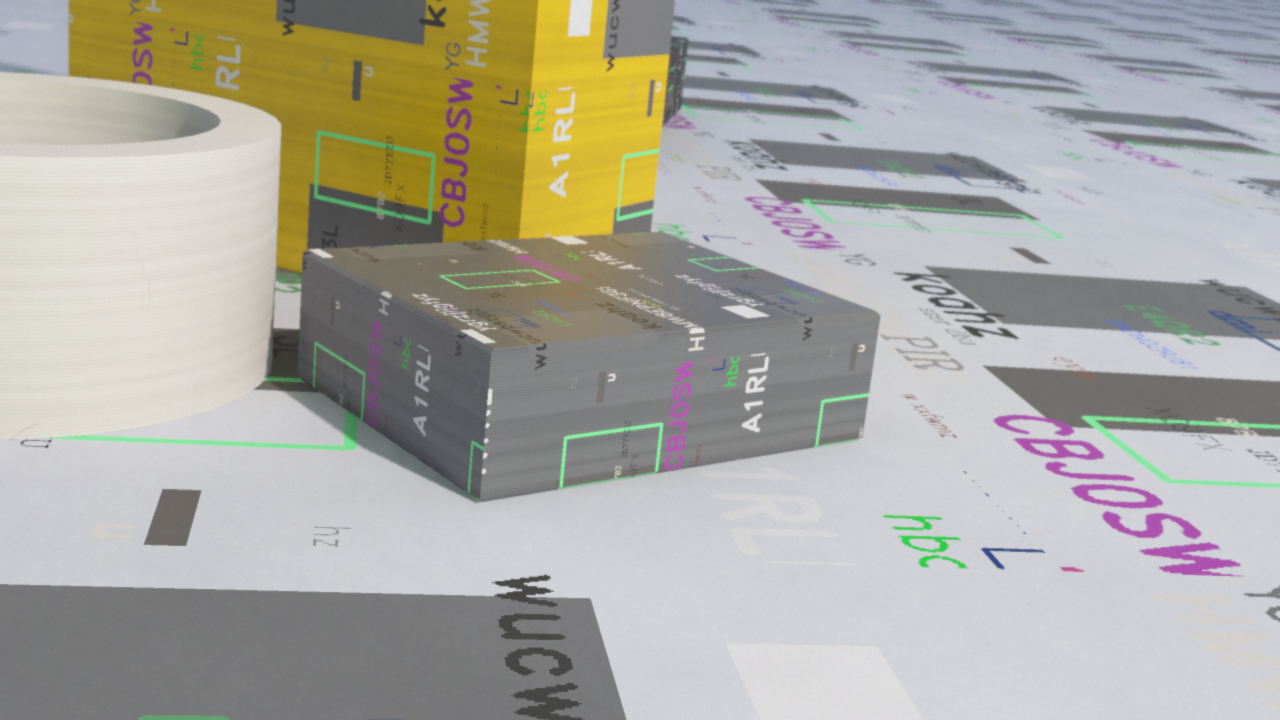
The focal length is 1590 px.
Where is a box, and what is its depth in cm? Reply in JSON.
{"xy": [580, 357], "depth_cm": 26.4}
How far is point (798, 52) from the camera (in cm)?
116.3
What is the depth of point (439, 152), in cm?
36.5
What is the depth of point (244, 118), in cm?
31.4
